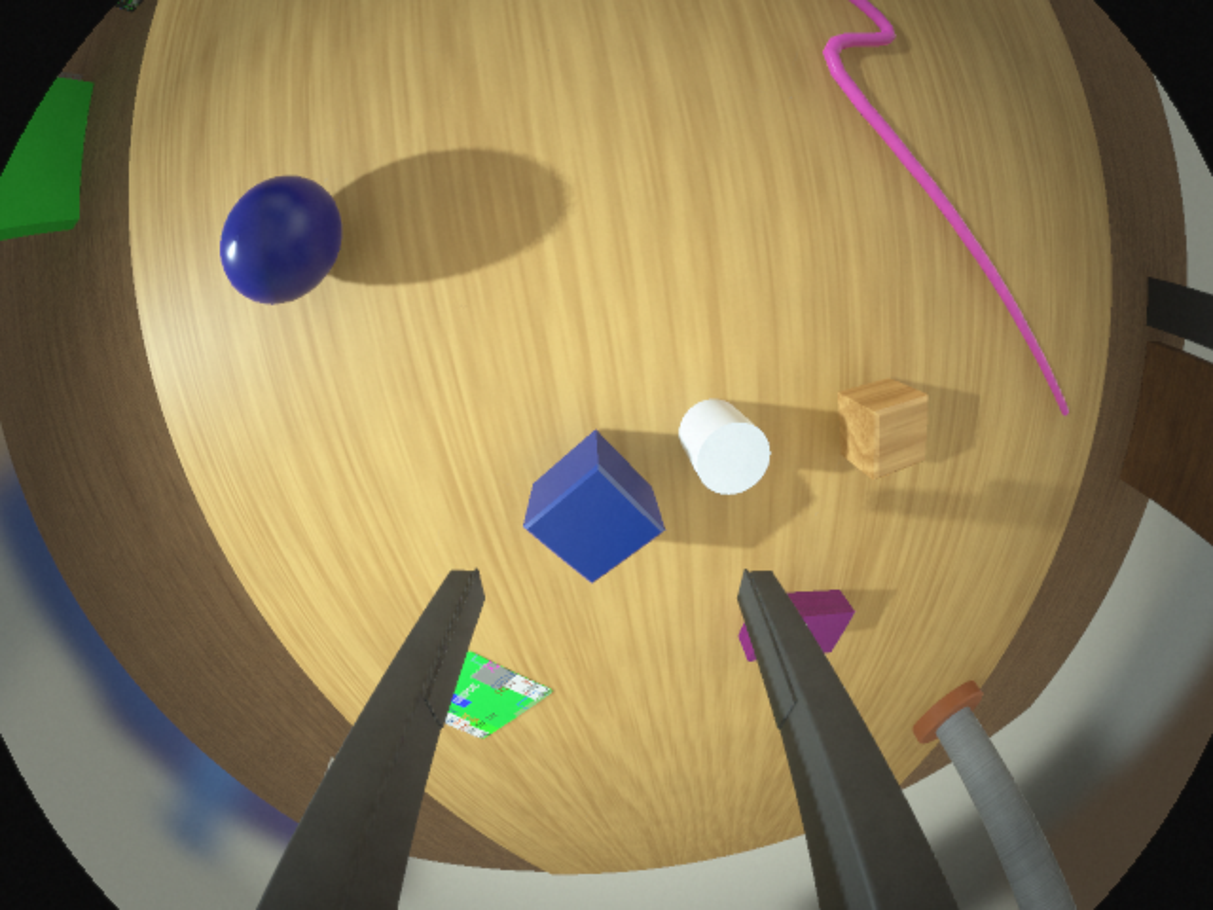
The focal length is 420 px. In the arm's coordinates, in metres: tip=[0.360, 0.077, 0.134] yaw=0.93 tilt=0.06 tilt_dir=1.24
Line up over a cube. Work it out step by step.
Cube: at (594, 509)
Going straight down, the gripper lands at: (604, 510)
Error right in the image ≈ -0.003 m
Error up in the image ≈ 0.001 m
Image right, in the arm's axes = (cos(yaw), sin(yaw)) = (cos(0.93), sin(0.93)) = (0.598, 0.802)
Image up, in the arm's axes = (-sin(yaw), cos(yaw)) = (-0.802, 0.598)
Move = error right * image right + error up * image up = -0.003 * (0.598, 0.802) + 0.001 * (-0.802, 0.598) = (-0.003, -0.002) m
New position = tip + move = (0.360, 0.077) + (-0.003, -0.002) = (0.357, 0.075) m
Distance to move = sqrt((-0.003)^2 + (-0.002)^2) = 0.004 m
Already lined up (within 0.02 m)? 0.004 < 0.02, so yes
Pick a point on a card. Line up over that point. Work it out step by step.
Card: at (489, 696)
Going straight down, the gripper lands at: (604, 510)
Error right in the image ≈ -0.067 m
Error up in the image ≈ -0.145 m
Image right, in the arm's axes = (cos(yaw), sin(yaw)) = (cos(0.93), sin(0.93)) = (0.598, 0.802)
Image up, in the arm's axes = (-sin(yaw), cos(yaw)) = (-0.802, 0.598)
Move = error right * image right + error up * image up = -0.067 * (0.598, 0.802) + (-0.145) * (-0.802, 0.598) = (0.076, -0.140) m
New position = tip + move = (0.360, 0.077) + (0.076, -0.140) = (0.436, -0.063) m
Distance to move = sqrt(0.076^2 + (-0.140)^2) = 0.159 m
Already lined up (within 0.02 m)? 0.159 >= 0.02, so no
